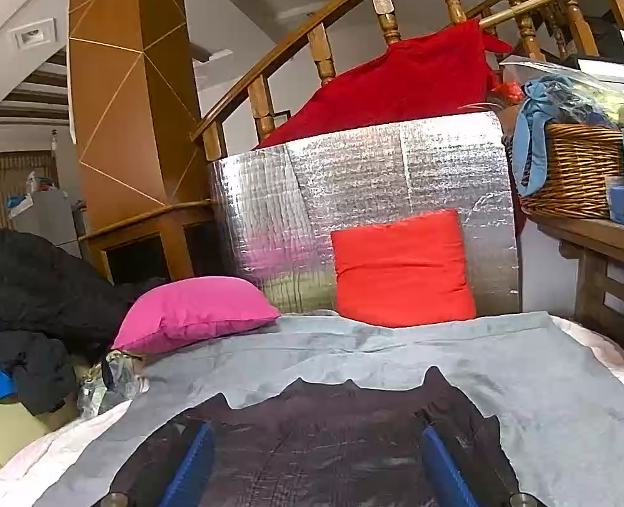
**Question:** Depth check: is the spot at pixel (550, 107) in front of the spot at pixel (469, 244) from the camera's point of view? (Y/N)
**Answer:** Y

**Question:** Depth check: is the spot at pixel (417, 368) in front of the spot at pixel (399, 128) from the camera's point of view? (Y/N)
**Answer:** Y

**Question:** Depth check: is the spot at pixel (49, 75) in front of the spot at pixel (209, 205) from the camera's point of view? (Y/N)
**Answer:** N

